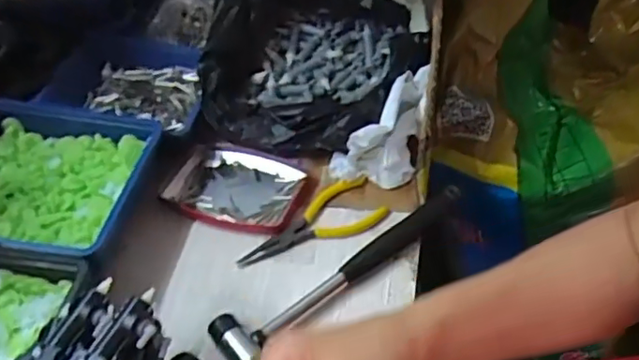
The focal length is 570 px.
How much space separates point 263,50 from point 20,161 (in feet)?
0.81

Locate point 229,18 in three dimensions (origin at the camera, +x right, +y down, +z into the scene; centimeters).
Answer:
(-8.4, -15.4, 56.5)

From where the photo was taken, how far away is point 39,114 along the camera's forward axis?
1.695 feet

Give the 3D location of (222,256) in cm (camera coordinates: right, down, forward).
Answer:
(-7.7, 6.3, 47.2)

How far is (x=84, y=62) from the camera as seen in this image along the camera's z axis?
596 mm

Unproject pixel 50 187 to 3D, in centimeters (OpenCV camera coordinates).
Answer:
(-22.0, 0.7, 50.0)

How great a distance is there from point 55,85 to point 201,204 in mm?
198

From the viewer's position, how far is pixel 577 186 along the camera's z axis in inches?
22.93

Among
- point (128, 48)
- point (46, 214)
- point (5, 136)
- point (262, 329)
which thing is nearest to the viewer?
point (262, 329)

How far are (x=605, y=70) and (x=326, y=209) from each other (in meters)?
0.42

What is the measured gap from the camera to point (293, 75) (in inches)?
23.50

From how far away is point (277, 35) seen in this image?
0.62 metres

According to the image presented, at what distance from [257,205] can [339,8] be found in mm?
242

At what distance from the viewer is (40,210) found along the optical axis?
482 millimetres

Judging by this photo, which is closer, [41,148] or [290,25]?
[41,148]

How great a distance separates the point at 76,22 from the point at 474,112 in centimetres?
39.9

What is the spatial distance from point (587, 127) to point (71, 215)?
0.52 meters

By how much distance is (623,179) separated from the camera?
1.910 feet

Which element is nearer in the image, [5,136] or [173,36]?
[5,136]

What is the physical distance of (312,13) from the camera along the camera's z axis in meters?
0.62

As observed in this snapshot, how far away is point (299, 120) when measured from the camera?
1.714ft

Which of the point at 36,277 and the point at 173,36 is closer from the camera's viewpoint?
the point at 36,277

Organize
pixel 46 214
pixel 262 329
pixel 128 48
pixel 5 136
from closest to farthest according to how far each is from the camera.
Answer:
pixel 262 329 → pixel 46 214 → pixel 5 136 → pixel 128 48
